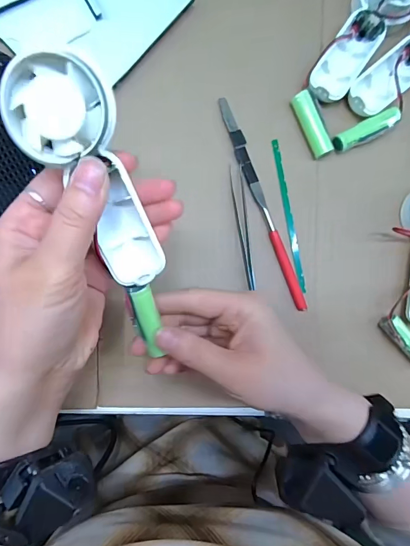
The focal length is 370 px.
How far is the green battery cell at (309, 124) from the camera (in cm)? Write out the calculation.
Edges: (298, 92), (325, 156)
Actual size ≈ 5.4 cm
Apparent size = sqrt((325 - 298)^2 + (156 - 92)^2) = 69 px
Distance = focal length * actual size / apparent size = 370 * 5.4 / 69 = 29.0 cm
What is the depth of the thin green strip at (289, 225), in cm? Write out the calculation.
Edges: (275, 140), (303, 292)
Actual size ≈ 12.4 cm
Apparent size = sqrt((303 - 275)^2 + (292 - 140)^2) = 155 px
Distance = focal length * actual size / apparent size = 370 * 12.4 / 155 = 29.6 cm
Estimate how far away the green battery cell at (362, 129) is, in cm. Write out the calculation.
Edges: (334, 147), (401, 113)
Actual size ≈ 5.9 cm
Apparent size = sqrt((401 - 334)^2 + (147 - 113)^2) = 75 px
Distance = focal length * actual size / apparent size = 370 * 5.9 / 75 = 29.1 cm
